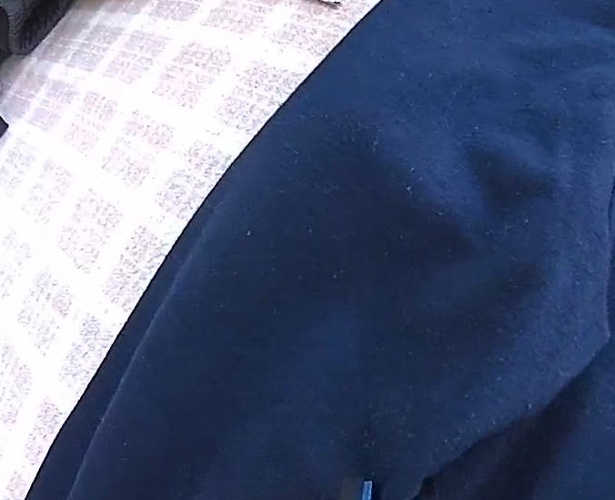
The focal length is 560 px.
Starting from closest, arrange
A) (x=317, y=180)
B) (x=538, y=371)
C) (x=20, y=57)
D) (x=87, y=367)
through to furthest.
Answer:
(x=538, y=371), (x=317, y=180), (x=87, y=367), (x=20, y=57)

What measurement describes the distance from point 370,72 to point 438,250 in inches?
2.50

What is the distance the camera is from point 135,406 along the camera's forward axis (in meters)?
0.144

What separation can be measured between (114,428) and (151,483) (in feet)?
0.060

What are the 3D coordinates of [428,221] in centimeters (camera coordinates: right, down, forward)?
(3.0, -0.7, 13.7)

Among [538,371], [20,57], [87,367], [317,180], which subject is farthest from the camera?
[20,57]

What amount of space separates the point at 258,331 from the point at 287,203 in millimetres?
35

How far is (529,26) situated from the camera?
158mm

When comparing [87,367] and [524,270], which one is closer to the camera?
[524,270]

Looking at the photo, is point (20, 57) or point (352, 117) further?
point (20, 57)

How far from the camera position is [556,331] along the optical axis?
11.6 centimetres

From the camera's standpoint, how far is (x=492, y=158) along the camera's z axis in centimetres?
13.9

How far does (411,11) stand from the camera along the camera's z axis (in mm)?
173

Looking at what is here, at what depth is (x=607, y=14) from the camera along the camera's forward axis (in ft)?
0.499

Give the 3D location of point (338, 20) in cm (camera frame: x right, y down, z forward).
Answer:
(1.0, -8.9, 20.5)

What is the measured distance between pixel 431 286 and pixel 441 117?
0.160 feet

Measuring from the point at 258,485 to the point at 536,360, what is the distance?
2.85 inches

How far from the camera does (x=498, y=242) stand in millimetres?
129

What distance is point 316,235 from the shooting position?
5.76 inches

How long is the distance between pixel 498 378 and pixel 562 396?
1.9 centimetres

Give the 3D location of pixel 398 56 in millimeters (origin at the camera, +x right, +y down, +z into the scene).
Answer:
(26, -61, 165)

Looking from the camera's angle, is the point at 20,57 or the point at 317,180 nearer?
the point at 317,180

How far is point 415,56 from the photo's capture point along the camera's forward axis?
163 millimetres
